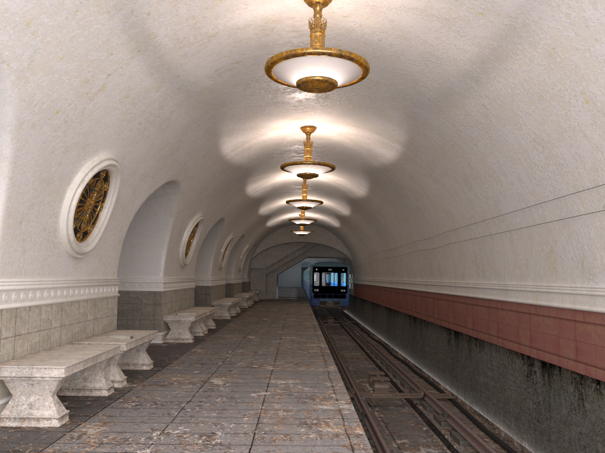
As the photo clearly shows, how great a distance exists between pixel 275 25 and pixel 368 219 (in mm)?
12492

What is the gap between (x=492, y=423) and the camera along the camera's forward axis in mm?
8702

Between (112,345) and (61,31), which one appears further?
(112,345)

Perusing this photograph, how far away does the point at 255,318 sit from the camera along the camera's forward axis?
16.9m

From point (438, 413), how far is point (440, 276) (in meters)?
3.19

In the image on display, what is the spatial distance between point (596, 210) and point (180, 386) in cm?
485

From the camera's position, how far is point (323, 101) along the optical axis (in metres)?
8.76

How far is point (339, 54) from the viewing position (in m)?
4.97

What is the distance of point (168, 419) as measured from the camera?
5001mm

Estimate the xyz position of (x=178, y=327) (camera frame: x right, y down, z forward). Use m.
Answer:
(-2.38, 1.93, 10.77)

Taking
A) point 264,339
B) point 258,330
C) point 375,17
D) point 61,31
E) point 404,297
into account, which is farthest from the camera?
point 404,297

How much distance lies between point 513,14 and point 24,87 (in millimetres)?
4017

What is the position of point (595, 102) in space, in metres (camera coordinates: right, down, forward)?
(2.50, -1.06, 4.81)

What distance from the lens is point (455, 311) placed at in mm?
10715

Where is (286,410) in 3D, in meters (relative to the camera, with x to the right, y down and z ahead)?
(-0.16, 1.77, 5.41)

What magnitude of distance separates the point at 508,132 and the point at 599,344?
98.8 inches

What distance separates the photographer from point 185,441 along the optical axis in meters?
4.36

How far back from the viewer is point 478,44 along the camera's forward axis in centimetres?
551

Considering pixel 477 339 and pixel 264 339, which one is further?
pixel 264 339

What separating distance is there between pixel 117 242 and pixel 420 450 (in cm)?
515

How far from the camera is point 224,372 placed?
7.45m

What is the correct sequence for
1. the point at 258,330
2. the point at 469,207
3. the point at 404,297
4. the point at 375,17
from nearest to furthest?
the point at 375,17 → the point at 469,207 → the point at 258,330 → the point at 404,297

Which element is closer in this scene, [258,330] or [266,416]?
[266,416]
